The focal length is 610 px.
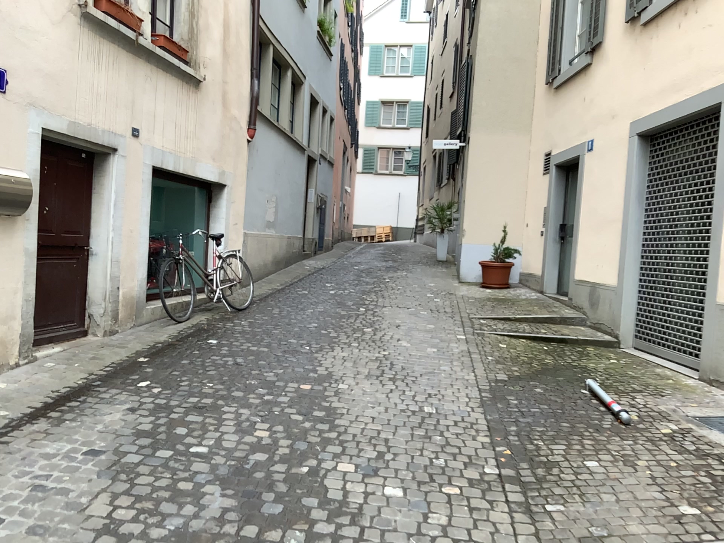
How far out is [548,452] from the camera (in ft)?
11.7

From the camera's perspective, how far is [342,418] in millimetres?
3949

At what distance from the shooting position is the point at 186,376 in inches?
180

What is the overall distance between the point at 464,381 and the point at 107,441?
2.72m

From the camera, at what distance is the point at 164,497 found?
281 centimetres

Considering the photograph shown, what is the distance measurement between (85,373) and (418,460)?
2.62m

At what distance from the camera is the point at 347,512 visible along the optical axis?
2799 millimetres

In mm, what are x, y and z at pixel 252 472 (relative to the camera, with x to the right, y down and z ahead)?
(-537, 1030, 3113)

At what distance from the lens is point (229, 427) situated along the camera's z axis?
3668mm

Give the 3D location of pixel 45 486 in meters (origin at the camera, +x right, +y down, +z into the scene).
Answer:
(-1.45, 1.00, 2.83)

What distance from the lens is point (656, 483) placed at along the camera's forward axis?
10.3 ft

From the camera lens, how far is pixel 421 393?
14.9ft

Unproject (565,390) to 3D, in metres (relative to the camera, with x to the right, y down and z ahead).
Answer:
(1.64, 0.93, 4.75)

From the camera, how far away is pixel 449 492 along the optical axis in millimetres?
3057
